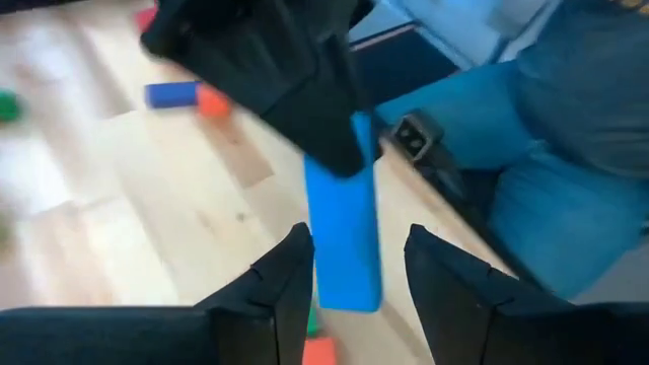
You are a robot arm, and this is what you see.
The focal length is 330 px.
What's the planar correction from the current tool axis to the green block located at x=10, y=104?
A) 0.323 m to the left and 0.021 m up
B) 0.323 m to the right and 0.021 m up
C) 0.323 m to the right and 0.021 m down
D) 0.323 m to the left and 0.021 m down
A

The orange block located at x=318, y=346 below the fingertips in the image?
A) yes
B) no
A

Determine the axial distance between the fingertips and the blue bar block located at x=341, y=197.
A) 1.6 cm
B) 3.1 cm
A

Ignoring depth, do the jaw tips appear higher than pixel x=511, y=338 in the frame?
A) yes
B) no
A

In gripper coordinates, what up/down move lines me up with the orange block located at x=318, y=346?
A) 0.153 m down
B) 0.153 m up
A

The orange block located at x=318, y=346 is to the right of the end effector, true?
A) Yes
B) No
B

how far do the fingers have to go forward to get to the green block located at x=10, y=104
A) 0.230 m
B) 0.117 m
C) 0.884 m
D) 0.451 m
A

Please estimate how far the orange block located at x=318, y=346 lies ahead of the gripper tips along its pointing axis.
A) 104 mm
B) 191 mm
A

